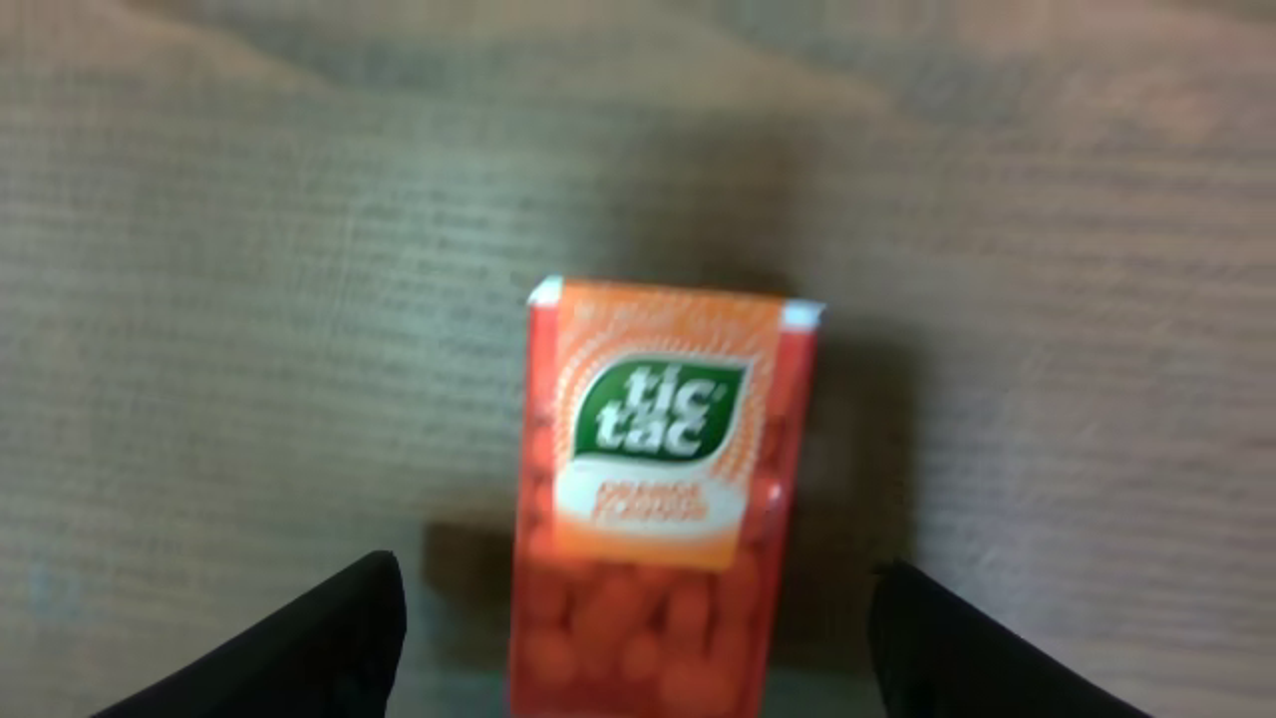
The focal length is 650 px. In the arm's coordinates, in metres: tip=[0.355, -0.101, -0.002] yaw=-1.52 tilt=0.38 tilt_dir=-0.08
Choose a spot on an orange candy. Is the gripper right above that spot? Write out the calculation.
Orange candy: at (547, 647)
Going straight down, the gripper lands at: (625, 599)
Offset right in the image ≈ -0.010 m
Offset up in the image ≈ -0.002 m
Image right, in the arm's axes = (cos(yaw), sin(yaw)) = (cos(-1.52), sin(-1.52)) = (0.051, -0.999)
Image up, in the arm's axes = (-sin(yaw), cos(yaw)) = (0.999, 0.051)
Move = offset right × image right + offset up × image up = -0.010 × (0.051, -0.999) + (-0.002) × (0.999, 0.051) = (-0.003, 0.010) m
New position = tip + move = (0.355, -0.101) + (-0.003, 0.010) = (0.352, -0.091) m
Distance to move = √((-0.003)² + 0.010²) = 0.010 m
Lined up (within 0.02 m)? 0.010 < 0.02, so yes
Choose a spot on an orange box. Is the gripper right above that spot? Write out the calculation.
Orange box: at (666, 367)
Going straight down, the gripper lands at: (625, 599)
Offset right in the image ≈ 0.005 m
Offset up in the image ≈ 0.036 m
Image right, in the arm's axes = (cos(yaw), sin(yaw)) = (cos(-1.52), sin(-1.52)) = (0.051, -0.999)
Image up, in the arm's axes = (-sin(yaw), cos(yaw)) = (0.999, 0.051)
Move = offset right × image right + offset up × image up = 0.005 × (0.051, -0.999) + 0.036 × (0.999, 0.051) = (0.036, -0.003) m
New position = tip + move = (0.355, -0.101) + (0.036, -0.003) = (0.391, -0.104) m
Distance to move = √(0.036² + (-0.003)²) = 0.036 m
Lined up (within 0.02 m)? 0.036 ≥ 0.02, so no
